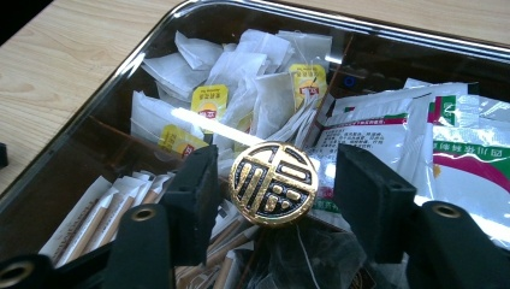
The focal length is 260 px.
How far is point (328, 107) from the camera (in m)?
0.19
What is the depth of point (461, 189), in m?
0.12
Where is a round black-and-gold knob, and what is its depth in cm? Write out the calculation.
Pixel: (273, 182)
Opposite edges: (233, 203), (312, 163)
Size in pixels = sqrt((312 - 233)^2 + (203 - 163)^2) = 89 px
True size: about 2.8 cm
Distance = focal length * true size / size in pixels = 260 * 2.8 / 89 = 8.2 cm
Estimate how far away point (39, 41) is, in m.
0.29
